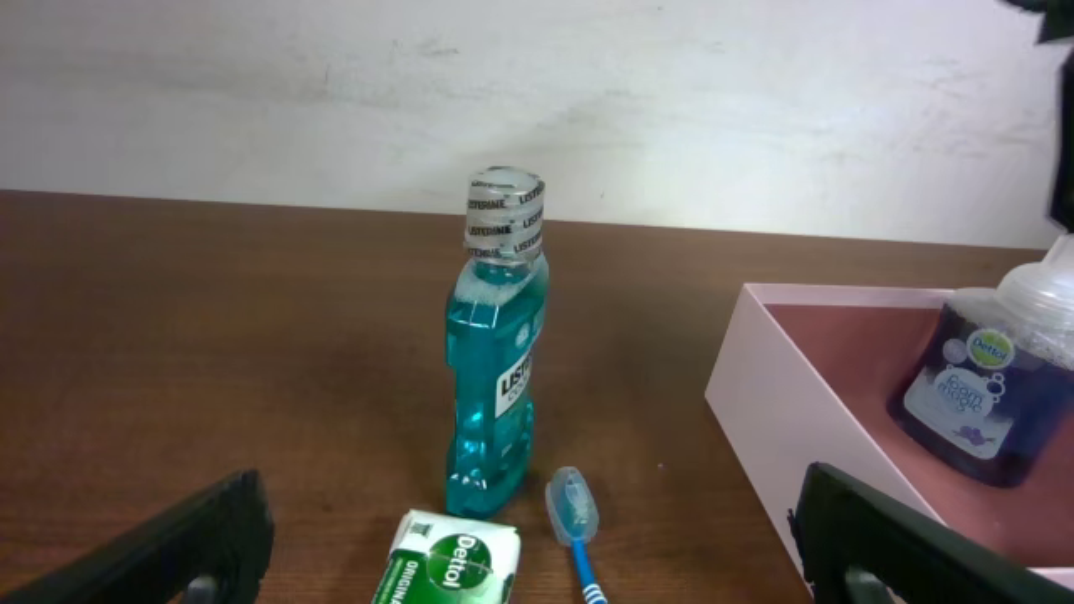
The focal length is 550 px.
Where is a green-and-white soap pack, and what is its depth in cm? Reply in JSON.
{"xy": [453, 559], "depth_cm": 22.9}
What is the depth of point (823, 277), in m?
0.571
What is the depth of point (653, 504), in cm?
30.3
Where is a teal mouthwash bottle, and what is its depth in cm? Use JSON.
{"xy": [500, 286], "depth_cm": 22.4}
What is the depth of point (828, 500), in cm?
8.6
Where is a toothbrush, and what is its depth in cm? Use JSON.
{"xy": [568, 500], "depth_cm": 27.6}
